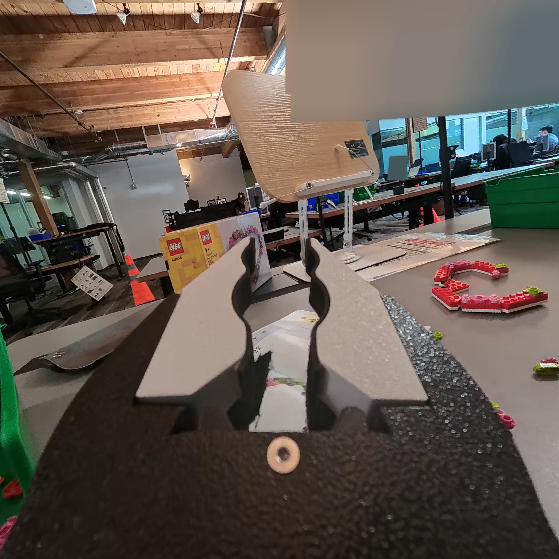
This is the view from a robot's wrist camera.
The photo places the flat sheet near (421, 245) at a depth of 57.0 centimetres.
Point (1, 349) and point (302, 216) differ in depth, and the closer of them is point (1, 349).
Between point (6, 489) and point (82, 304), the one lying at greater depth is point (82, 304).
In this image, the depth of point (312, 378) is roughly 8.0 centimetres.
